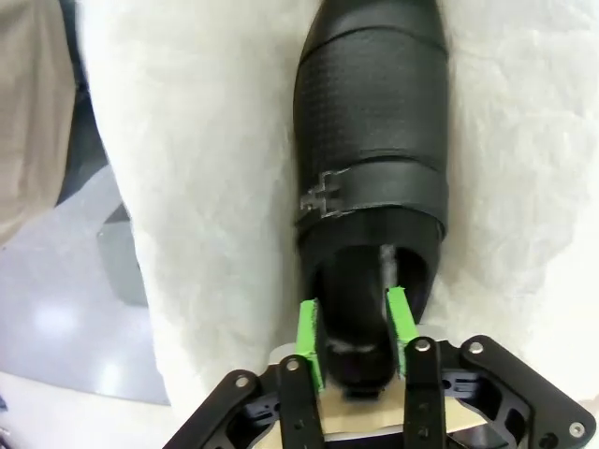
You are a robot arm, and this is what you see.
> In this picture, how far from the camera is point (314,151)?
The camera is 13.9 centimeters from point (314,151).
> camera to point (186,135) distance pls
Roughly 12.6 centimeters.
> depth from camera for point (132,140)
That's 11.7 centimeters.
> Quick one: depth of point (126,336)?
Point (126,336) sits about 146.4 centimeters away.
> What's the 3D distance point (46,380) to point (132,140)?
Around 252.6 centimeters, point to point.
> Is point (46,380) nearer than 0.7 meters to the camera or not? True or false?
False.
